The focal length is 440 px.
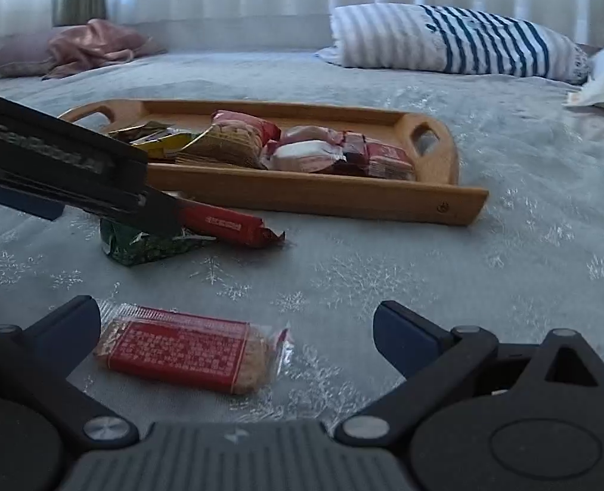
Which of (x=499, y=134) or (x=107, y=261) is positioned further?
(x=499, y=134)

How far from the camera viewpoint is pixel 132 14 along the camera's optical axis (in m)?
1.645

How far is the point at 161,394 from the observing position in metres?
0.148

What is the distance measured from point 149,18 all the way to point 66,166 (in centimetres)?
190.4

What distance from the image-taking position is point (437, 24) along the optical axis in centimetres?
123.0

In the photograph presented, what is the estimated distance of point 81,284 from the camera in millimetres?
203

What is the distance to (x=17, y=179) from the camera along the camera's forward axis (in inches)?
4.48

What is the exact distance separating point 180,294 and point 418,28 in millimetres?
1271

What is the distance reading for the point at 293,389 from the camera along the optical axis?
156 mm

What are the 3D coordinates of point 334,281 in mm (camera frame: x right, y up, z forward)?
(16, -18, 222)

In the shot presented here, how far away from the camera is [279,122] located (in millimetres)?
498

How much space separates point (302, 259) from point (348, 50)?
109.7cm

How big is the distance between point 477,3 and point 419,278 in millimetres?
1725

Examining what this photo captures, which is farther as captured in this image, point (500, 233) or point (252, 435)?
point (500, 233)

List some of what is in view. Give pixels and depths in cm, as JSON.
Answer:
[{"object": "red-labelled wafer pack", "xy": [183, 348], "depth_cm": 15.0}]

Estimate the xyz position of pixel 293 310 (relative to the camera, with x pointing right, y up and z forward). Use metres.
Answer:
(-0.003, -0.029, 0.199)

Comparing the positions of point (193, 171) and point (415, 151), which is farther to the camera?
point (415, 151)

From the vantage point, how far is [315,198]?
0.290 m
